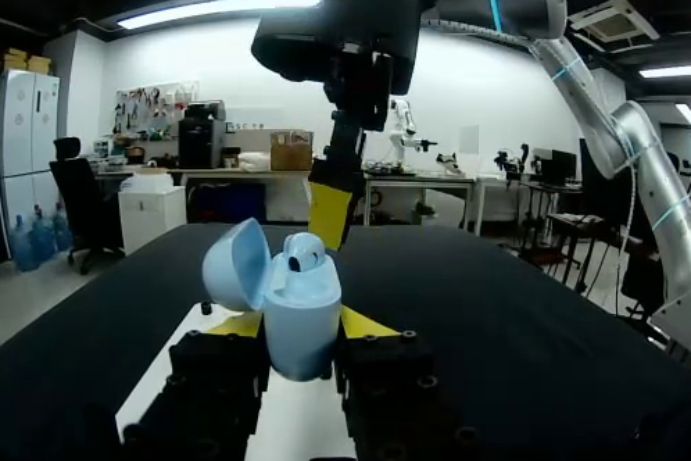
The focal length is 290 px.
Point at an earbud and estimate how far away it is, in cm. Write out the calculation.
Position in the image: (303, 249)
Endpoints: (283, 256), (324, 246)
Apparent span = sqrt((324 - 283)**2 + (256 - 246)**2) = 42 px
Actual span ~ 1.5 cm
Distance from the camera = focal length * actual span / apparent span = 290 * 1.5 / 42 = 10.4 cm
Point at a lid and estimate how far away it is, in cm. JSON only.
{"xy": [244, 239], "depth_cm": 10.2}
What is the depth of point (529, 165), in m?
2.77
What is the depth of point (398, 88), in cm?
18.3
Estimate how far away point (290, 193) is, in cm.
300.0
